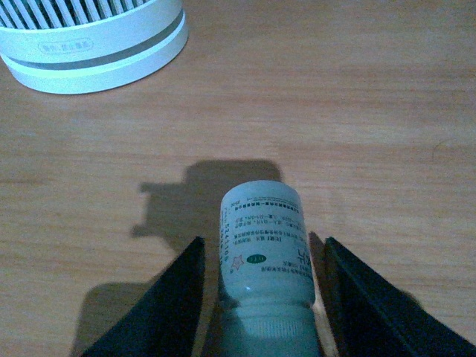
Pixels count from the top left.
Could you estimate how far the small white medicine bottle seen at (x=266, y=285) is from the fingertips of the gripper (centimetres)? -> It measures 2.1 centimetres.
